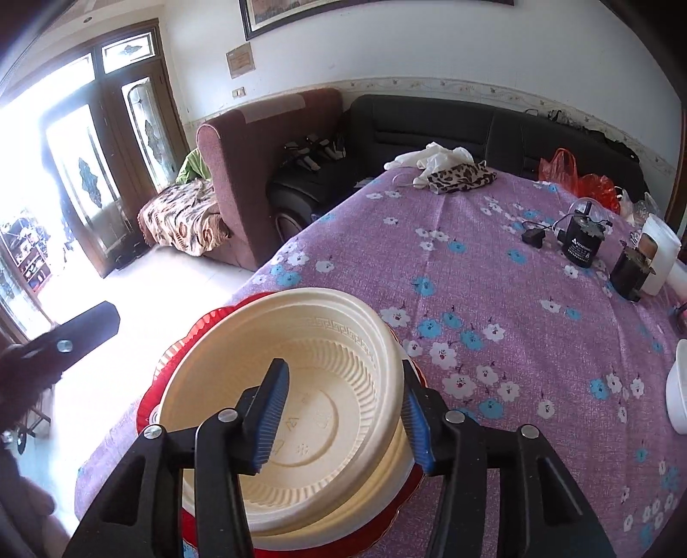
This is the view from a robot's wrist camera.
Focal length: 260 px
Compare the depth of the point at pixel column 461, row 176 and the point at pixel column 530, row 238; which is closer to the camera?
The closer one is the point at pixel column 530, row 238.

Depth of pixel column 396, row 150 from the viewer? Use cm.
124.4cm, roughly.

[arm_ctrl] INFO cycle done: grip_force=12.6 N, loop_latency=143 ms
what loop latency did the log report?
143 ms

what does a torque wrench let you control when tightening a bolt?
the torque applied

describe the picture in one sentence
A black two-jaw gripper is at a stack of cream bowls on a cloth-covered table in a living room with sofas and an open door.

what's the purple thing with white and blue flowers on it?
It's a tablecloth covering the table.

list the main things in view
gripper, cream bowls, floral tablecloth, sofas, red bag, door

